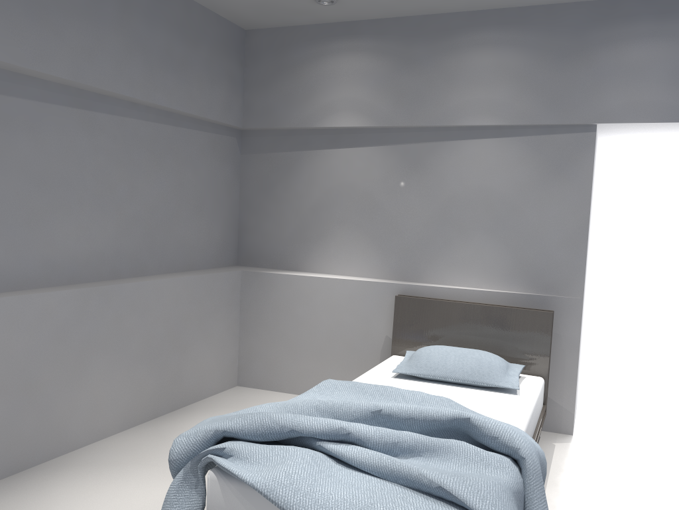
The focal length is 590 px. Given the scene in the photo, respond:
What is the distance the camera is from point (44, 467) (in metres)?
3.03

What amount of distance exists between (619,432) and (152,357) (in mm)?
3111

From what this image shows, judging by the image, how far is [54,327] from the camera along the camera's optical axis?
121 inches

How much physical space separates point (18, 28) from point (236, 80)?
1.89 m

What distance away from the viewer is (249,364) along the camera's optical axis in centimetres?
452

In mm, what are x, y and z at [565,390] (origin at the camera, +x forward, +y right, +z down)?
(3832, 1471, 884)

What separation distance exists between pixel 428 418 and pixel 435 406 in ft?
1.51

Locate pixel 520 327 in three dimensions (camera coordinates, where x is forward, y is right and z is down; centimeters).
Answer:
(372, 114, 46)

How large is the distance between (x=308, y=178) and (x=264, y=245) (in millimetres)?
659

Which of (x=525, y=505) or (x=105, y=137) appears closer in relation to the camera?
(x=525, y=505)

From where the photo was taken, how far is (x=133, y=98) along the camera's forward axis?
11.6 feet

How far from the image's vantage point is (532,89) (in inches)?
149

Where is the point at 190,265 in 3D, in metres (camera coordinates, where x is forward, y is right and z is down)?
(4.29, -1.09, 0.08)

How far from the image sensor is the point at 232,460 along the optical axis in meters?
2.12

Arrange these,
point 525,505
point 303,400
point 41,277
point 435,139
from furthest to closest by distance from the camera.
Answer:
point 435,139 > point 41,277 > point 303,400 > point 525,505

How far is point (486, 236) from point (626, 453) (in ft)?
5.20

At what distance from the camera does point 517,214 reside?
12.8 ft

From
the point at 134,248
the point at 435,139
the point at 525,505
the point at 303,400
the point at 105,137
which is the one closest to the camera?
the point at 525,505

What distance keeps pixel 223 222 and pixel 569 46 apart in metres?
2.74

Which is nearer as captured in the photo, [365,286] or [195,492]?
[195,492]

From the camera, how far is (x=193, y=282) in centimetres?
402

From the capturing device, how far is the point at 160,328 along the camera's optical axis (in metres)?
3.77

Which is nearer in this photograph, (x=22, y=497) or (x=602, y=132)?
(x=22, y=497)
